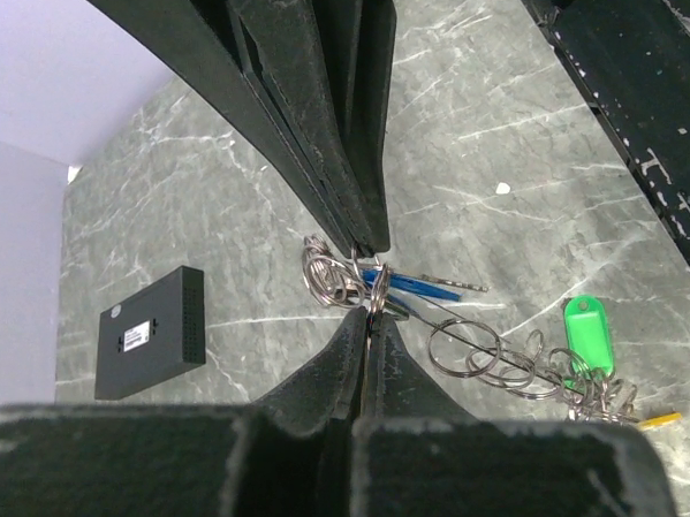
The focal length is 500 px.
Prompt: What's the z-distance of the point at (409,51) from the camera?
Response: 42.2 centimetres

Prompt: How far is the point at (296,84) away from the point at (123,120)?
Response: 80.2 centimetres

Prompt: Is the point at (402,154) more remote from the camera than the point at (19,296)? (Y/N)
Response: N

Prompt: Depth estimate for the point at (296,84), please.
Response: 11.7 centimetres

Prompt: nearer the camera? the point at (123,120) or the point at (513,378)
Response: the point at (513,378)

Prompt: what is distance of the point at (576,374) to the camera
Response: 26.9 centimetres

